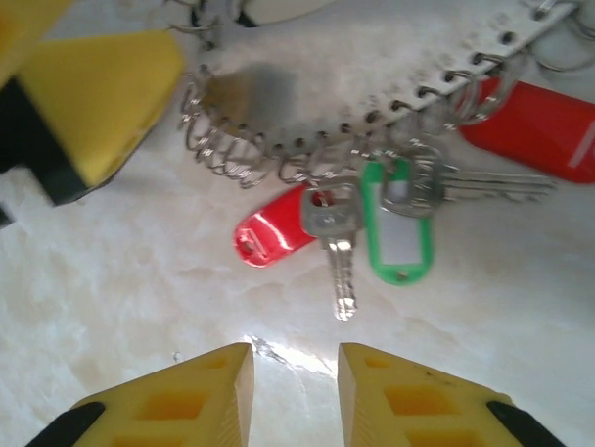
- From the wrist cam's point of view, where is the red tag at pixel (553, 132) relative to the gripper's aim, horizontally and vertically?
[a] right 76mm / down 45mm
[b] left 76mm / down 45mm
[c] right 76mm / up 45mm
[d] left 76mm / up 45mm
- c
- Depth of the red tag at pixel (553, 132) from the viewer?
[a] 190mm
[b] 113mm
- b
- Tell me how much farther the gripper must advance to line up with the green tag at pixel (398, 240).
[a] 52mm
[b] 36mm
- a
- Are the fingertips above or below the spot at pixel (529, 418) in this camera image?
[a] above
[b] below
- a
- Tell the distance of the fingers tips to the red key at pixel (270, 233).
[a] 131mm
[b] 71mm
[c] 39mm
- b
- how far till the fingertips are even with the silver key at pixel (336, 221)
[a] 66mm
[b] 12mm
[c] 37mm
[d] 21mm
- a
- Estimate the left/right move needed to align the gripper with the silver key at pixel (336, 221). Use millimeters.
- Right 16mm
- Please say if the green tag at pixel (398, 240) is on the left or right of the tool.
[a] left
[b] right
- b
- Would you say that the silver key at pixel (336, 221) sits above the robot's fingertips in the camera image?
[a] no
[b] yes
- b
